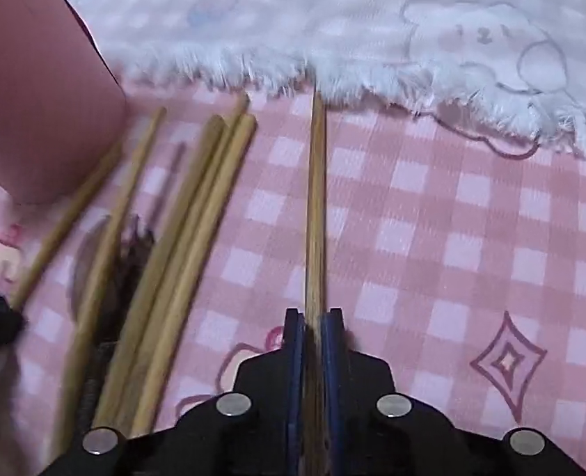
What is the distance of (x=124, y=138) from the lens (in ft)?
0.607

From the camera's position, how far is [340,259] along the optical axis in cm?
14.4

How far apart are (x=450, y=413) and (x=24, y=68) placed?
187 mm

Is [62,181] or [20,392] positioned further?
[62,181]

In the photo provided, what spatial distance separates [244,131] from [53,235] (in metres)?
0.097

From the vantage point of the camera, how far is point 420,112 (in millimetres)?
160

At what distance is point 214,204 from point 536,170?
0.122 meters

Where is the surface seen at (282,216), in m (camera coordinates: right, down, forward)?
(-0.004, -0.008, 0.154)

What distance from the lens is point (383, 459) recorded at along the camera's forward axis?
68 millimetres

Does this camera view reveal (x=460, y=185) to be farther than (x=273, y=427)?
Yes

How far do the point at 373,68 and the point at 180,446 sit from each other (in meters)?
0.157

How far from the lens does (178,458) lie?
0.064 m

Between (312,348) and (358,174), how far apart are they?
6.6cm

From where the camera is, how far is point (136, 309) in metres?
0.146

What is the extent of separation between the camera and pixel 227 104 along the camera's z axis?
17.9 cm

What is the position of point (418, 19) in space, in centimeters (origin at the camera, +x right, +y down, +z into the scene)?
(5.9, -10.3, 17.8)

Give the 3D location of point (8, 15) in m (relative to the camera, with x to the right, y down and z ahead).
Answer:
(-0.100, -0.075, 0.110)

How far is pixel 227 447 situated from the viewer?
7.2 cm

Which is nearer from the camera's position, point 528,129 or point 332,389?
point 332,389

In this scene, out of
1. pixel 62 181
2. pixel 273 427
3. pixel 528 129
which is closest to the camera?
pixel 273 427

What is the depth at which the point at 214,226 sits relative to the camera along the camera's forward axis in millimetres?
155

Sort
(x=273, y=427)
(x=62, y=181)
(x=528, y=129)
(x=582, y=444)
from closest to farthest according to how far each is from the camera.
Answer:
(x=273, y=427) < (x=582, y=444) < (x=528, y=129) < (x=62, y=181)

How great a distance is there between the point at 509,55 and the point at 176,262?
163 millimetres
